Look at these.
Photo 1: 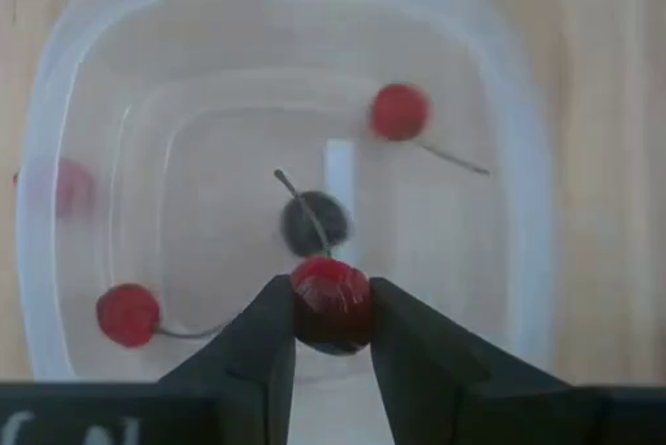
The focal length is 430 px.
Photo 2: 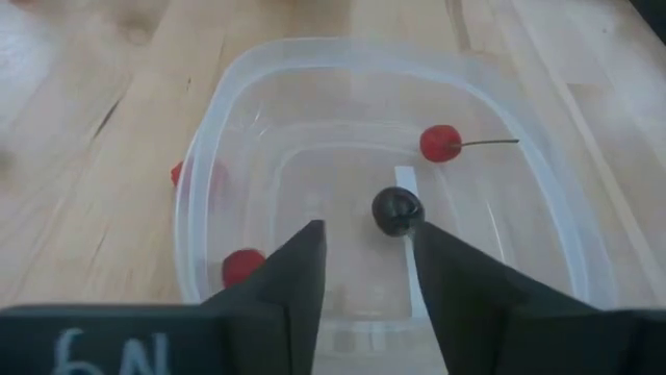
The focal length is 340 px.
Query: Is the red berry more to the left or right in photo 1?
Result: left
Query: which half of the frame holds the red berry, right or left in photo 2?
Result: right
